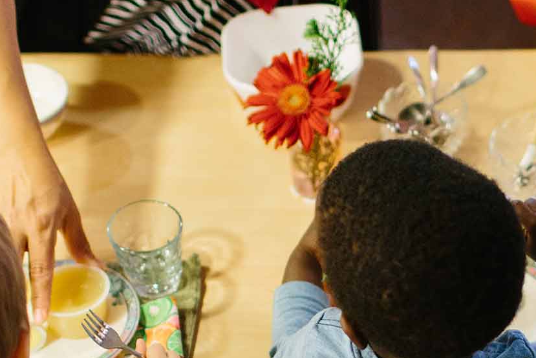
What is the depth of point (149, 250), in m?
1.444
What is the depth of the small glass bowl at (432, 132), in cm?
161.8
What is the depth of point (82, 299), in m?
1.416
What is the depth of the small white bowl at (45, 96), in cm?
166.3
